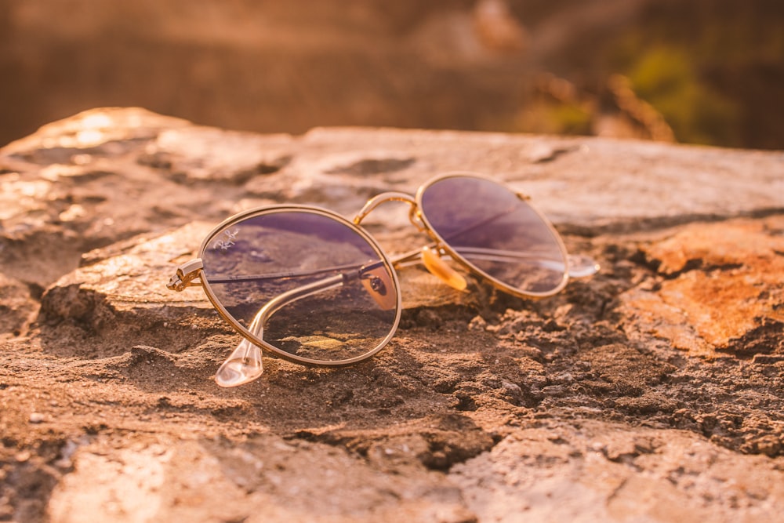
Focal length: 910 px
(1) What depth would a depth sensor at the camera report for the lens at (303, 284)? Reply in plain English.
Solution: The z-distance from the camera to the lens at (303, 284) is 24.0 centimeters.
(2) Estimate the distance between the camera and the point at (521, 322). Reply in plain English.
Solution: The camera depth at the point at (521, 322) is 25.5 centimeters.
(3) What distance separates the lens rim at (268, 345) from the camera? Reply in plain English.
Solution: In camera coordinates, the lens rim at (268, 345) has a depth of 21.9 centimeters.
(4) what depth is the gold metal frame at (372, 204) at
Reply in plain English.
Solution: The z-distance from the camera to the gold metal frame at (372, 204) is 26.0 centimeters.
